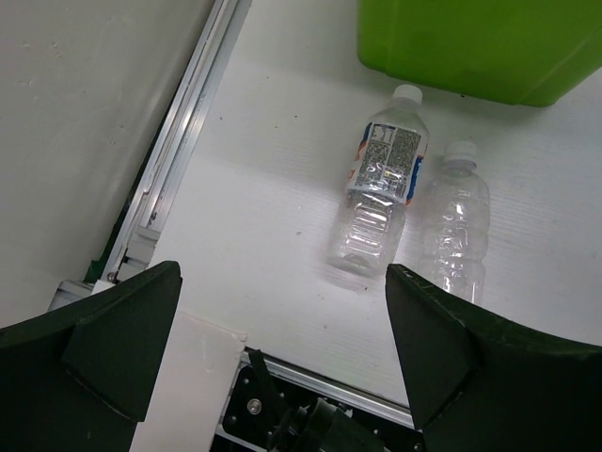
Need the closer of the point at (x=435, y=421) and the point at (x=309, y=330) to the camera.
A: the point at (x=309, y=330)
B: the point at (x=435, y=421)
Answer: B
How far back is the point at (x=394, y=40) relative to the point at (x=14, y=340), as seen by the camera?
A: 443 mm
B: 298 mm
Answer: B
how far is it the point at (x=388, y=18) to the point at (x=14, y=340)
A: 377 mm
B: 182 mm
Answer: A
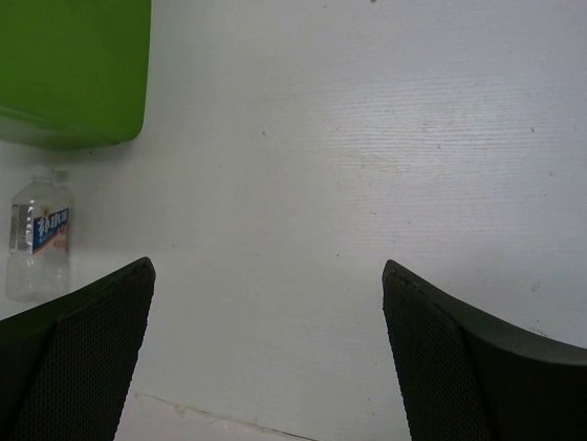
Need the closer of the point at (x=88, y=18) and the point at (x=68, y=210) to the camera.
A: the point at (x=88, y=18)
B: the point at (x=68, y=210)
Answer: A
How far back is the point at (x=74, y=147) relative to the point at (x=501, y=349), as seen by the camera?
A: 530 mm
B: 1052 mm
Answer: A
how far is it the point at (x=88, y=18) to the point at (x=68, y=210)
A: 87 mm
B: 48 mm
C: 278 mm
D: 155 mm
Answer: C
